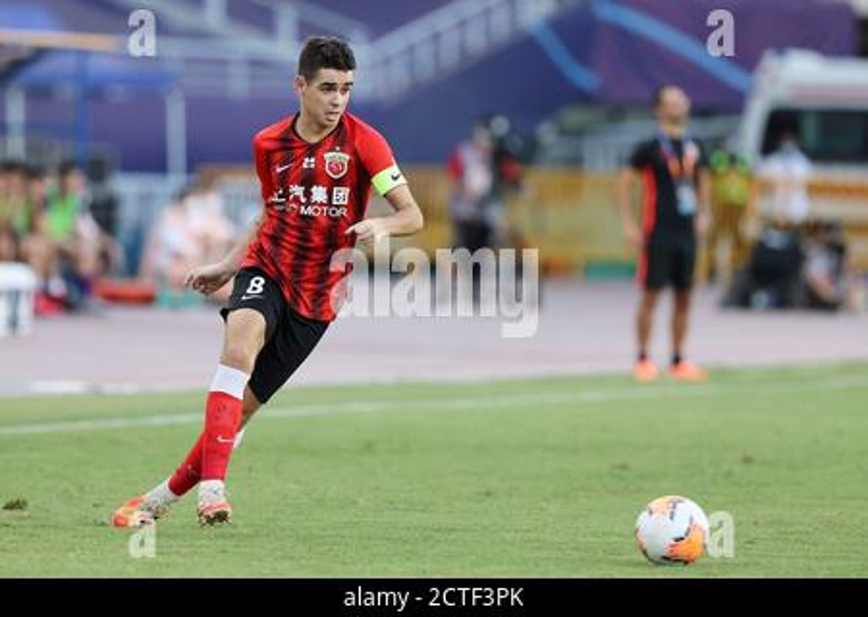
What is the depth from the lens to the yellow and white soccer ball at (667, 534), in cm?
891.4
